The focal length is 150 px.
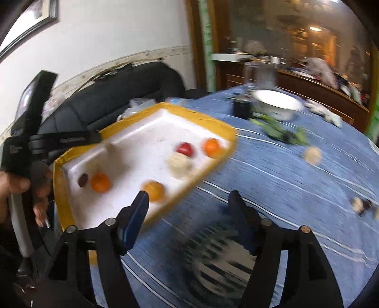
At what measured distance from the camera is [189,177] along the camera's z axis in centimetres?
22.9

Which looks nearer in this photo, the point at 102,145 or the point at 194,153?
the point at 194,153

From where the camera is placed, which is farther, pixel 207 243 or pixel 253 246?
pixel 207 243

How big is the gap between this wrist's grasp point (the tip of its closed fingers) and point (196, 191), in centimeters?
8.5

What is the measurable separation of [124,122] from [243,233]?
32.4cm

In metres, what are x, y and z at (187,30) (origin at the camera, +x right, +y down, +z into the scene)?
(-0.007, -1.342, 1.128)

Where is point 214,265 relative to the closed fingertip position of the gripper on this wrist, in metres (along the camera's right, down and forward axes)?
(0.029, 0.087, 0.001)

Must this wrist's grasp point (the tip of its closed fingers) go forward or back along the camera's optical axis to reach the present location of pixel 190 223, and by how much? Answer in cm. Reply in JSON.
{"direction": "forward", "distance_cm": 4.5}

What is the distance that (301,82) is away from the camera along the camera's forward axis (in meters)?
0.565

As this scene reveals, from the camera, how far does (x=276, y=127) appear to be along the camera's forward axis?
281 mm

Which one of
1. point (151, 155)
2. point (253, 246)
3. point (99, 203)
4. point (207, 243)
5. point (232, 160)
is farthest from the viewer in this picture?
point (151, 155)

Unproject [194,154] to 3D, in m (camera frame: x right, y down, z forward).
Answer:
(0.013, -0.003, 0.268)

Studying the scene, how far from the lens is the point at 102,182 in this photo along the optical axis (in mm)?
201

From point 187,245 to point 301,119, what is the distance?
45.5 centimetres

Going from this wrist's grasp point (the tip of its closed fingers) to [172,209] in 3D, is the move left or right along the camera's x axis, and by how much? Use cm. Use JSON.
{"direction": "left", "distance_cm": 2.2}

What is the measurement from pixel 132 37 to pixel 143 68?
0.363 metres

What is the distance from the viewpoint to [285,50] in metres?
0.612

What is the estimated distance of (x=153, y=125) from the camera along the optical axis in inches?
14.06

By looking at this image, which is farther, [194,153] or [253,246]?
[194,153]

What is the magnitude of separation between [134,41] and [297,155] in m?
1.351

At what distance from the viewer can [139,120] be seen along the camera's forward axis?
1.111 ft

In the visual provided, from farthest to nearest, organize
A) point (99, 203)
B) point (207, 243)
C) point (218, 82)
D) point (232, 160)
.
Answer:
point (218, 82), point (232, 160), point (99, 203), point (207, 243)

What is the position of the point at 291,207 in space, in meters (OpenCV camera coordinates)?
(0.153, 0.075, 0.166)

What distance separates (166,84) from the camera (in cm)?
105.9

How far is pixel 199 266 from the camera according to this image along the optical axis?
13.0 cm

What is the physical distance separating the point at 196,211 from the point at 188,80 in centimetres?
153.3

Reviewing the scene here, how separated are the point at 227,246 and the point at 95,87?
1.059 metres
